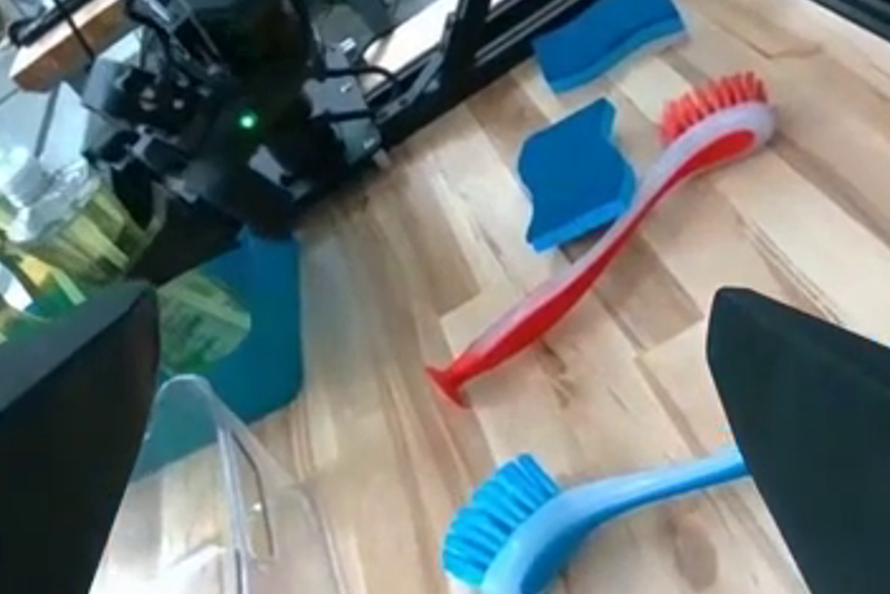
<question>Left or right of the gripper: the red brush handle? Use a full sentence.</question>
<answer>Relative to the gripper, the red brush handle is on the right.</answer>
<question>What movement along the gripper's own three axes takes its tips to the teal brush @ (527, 521)? I need it in centimeters. Round it. Use a full sentence.</question>
<answer>In gripper coordinates, the offset from the fingertips to the teal brush @ (527, 521) is 6 centimetres to the right, 22 centimetres down and 20 centimetres forward.</answer>
<question>Please estimate how far the red brush handle lies ahead of the gripper tips along its pointing axis. I need it in centimeters. Round it. Use a full sentence.</question>
<answer>Moving straight along its axis, the tool tip reaches the level of the red brush handle after 32 centimetres.</answer>
